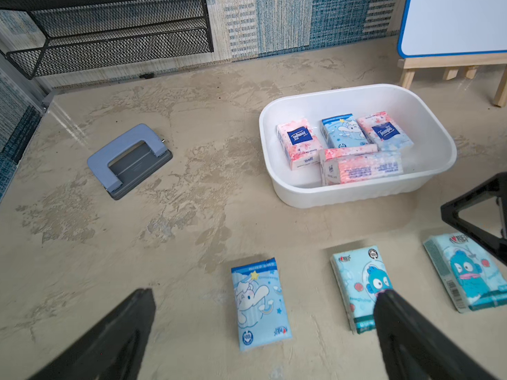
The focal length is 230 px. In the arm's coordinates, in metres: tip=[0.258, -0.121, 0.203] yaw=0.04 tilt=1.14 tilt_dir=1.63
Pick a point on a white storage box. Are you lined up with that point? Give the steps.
White storage box: pixel (430, 158)
Spot straight below the gripper: (271, 336)
Error right in the image ≈ 0.226 m
Error up in the image ≈ 0.193 m
Image right, in the arm's axes = (cos(yaw), sin(yaw)) = (cos(0.04), sin(0.04)) = (0.999, 0.040)
Image up, in the arm's axes = (-sin(yaw), cos(yaw)) = (-0.040, 0.999)
Move = error right × image right + error up × image up = 0.226 × (0.999, 0.040) + 0.193 × (-0.040, 0.999) = (0.218, 0.202) m
Target = tip + move = (0.258, -0.121) + (0.218, 0.202) = (0.476, 0.081) m
Distance to move = √(0.218² + 0.202²) = 0.297 m
Lined up (within 0.02 m)? 0.297 ≥ 0.02, so no
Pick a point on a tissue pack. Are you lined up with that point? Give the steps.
Tissue pack: pixel (478, 289)
Spot straight below the gripper: (271, 336)
Error right in the image ≈ 0.208 m
Error up in the image ≈ 0.036 m
Image right, in the arm's axes = (cos(yaw), sin(yaw)) = (cos(0.04), sin(0.04)) = (0.999, 0.040)
Image up, in the arm's axes = (-sin(yaw), cos(yaw)) = (-0.040, 0.999)
Move = error right × image right + error up × image up = 0.208 × (0.999, 0.040) + 0.036 × (-0.040, 0.999) = (0.206, 0.044) m
Target = tip + move = (0.258, -0.121) + (0.206, 0.044) = (0.464, -0.077) m
Distance to move = √(0.206² + 0.044²) = 0.211 m
Lined up (within 0.02 m)? 0.211 ≥ 0.02, so no
